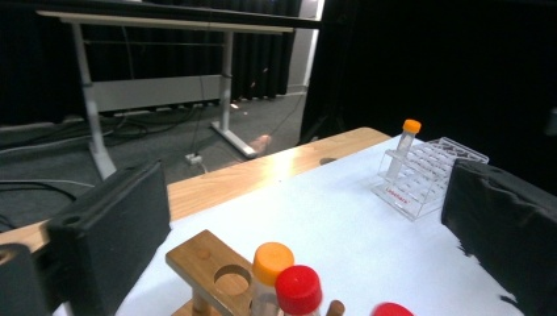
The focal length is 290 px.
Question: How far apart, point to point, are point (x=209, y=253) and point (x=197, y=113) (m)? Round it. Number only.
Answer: 2.1

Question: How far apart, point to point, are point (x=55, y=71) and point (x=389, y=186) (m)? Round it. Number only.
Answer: 2.0

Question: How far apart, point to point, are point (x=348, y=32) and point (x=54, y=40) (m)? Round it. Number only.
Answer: 1.6

